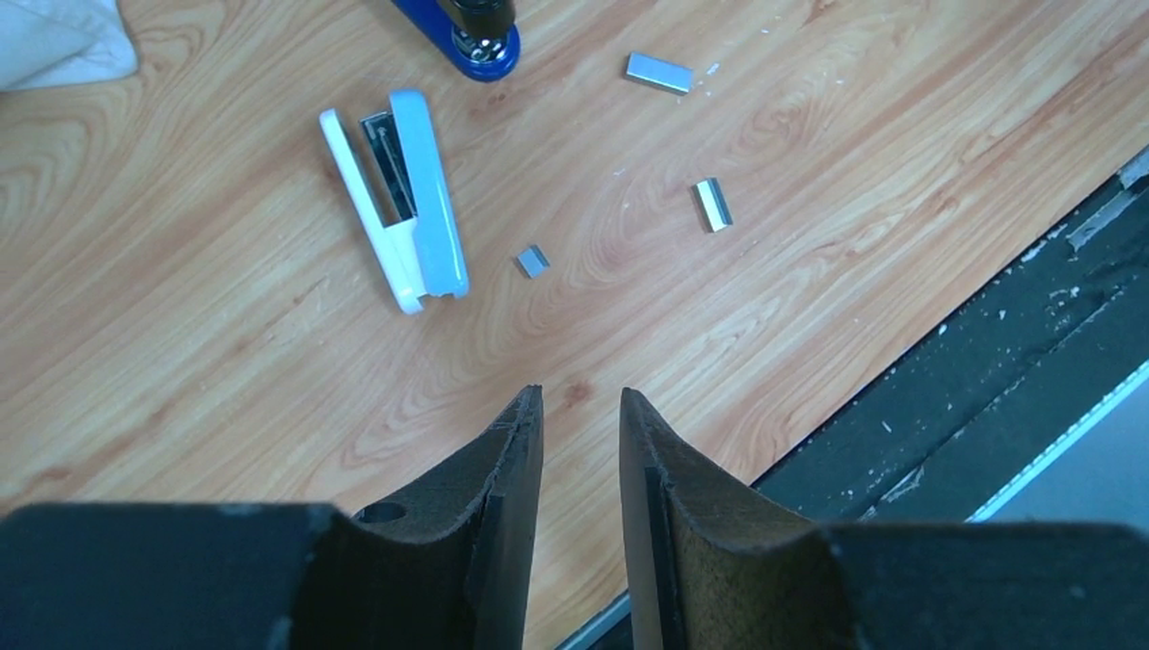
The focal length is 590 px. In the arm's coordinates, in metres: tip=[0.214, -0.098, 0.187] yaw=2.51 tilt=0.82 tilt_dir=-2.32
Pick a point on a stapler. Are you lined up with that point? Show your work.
Stapler: pixel (416, 244)
Going straight down, the gripper lands at: (537, 335)
Offset right in the image ≈ -0.062 m
Offset up in the image ≈ 0.048 m
Image right, in the arm's axes = (cos(yaw), sin(yaw)) = (cos(2.51), sin(2.51)) = (-0.807, 0.590)
Image up, in the arm's axes = (-sin(yaw), cos(yaw)) = (-0.590, -0.807)
Move = offset right × image right + offset up × image up = -0.062 × (-0.807, 0.590) + 0.048 × (-0.590, -0.807) = (0.022, -0.075) m
New position = tip + move = (0.214, -0.098) + (0.022, -0.075) = (0.236, -0.173) m
Length of the move = √(0.022² + (-0.075)²) = 0.078 m
Lined up (within 0.02 m)? 0.078 ≥ 0.02, so no
